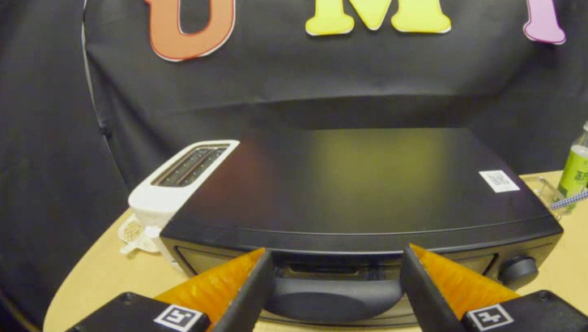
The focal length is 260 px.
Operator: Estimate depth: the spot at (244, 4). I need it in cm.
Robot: 51.6
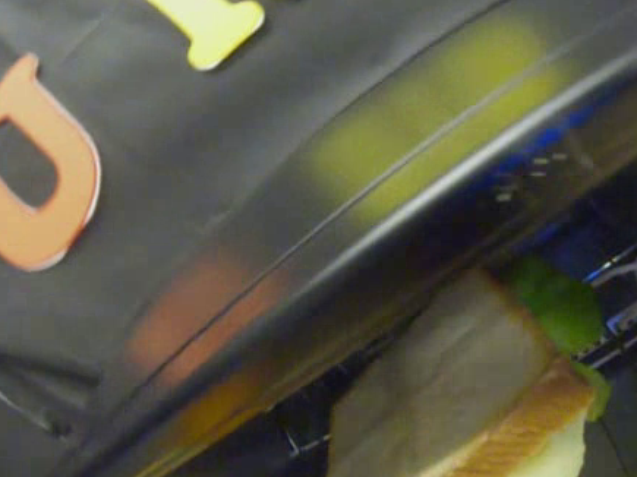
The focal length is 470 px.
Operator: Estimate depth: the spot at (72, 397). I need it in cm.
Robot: 66.5
